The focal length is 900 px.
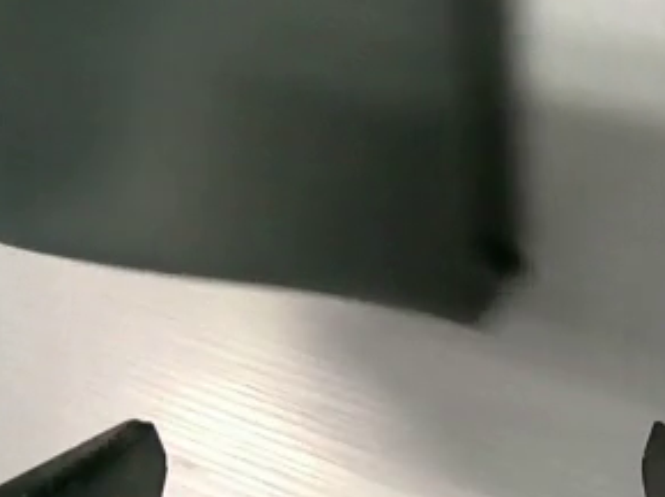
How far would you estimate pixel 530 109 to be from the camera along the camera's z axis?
13.5cm

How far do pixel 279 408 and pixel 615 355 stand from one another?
86 mm

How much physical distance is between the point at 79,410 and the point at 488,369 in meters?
0.136

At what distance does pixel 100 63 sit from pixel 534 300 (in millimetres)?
83

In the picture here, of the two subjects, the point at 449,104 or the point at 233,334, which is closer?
the point at 449,104

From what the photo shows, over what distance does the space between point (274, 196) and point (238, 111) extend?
1.5 centimetres

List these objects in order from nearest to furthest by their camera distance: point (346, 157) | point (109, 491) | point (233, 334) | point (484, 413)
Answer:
1. point (109, 491)
2. point (346, 157)
3. point (484, 413)
4. point (233, 334)

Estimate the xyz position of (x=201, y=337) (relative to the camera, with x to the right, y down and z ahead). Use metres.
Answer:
(-0.029, 0.020, 0.208)

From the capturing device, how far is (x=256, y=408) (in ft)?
0.692

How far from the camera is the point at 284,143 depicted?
15.0cm

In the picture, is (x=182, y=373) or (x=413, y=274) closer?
(x=413, y=274)

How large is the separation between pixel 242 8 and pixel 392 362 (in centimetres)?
7.3

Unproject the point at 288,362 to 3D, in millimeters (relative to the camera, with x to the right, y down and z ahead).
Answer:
(-9, 25, 196)

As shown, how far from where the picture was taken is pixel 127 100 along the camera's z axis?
15.9 cm

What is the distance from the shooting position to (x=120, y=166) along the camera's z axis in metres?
0.166

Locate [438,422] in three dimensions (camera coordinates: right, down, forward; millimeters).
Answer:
(22, 35, 180)

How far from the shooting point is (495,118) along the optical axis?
0.138m

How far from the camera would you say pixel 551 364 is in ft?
0.516

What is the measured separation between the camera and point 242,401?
213 mm

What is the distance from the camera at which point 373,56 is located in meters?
0.136

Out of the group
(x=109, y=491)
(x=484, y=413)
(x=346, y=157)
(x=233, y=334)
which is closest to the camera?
(x=109, y=491)

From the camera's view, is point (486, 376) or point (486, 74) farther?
point (486, 376)

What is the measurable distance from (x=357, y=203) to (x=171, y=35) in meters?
0.039
